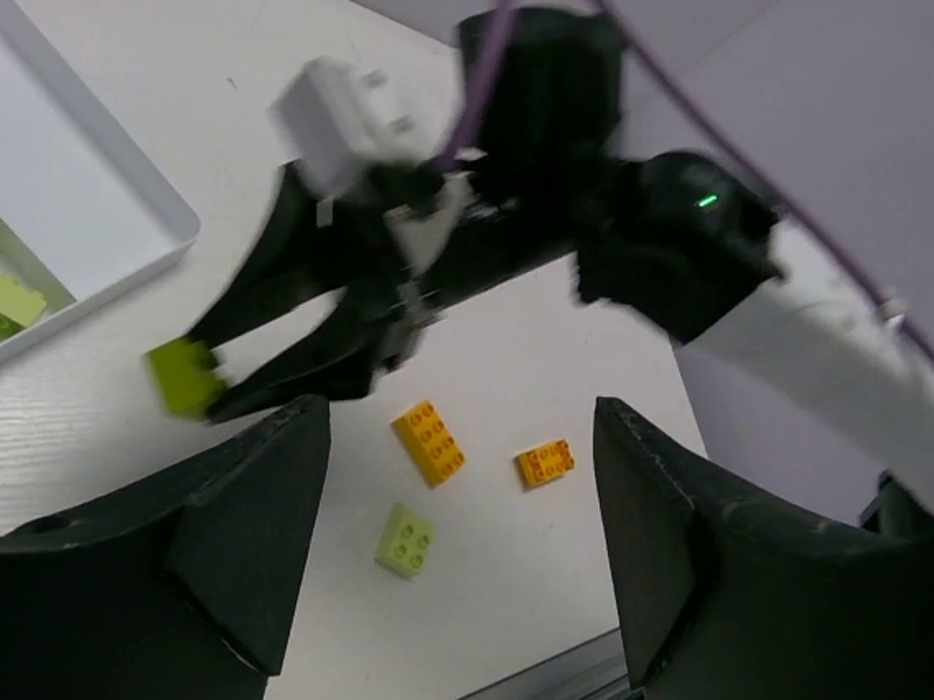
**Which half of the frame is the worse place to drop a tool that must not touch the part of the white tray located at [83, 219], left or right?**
left

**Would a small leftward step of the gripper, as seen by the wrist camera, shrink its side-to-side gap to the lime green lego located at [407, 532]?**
yes

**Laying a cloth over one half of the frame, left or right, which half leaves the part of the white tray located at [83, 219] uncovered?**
right

